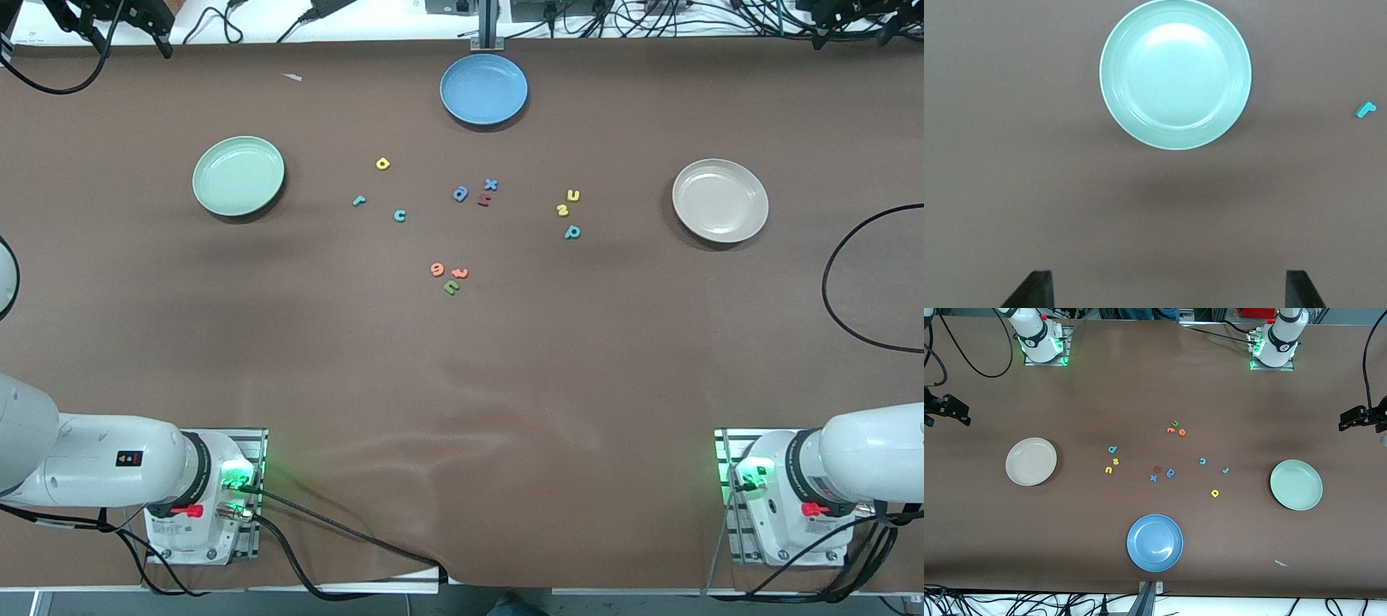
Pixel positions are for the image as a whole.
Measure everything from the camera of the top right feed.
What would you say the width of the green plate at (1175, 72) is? ~19.8 cm.
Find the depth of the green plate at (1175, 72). ~53.3 cm.
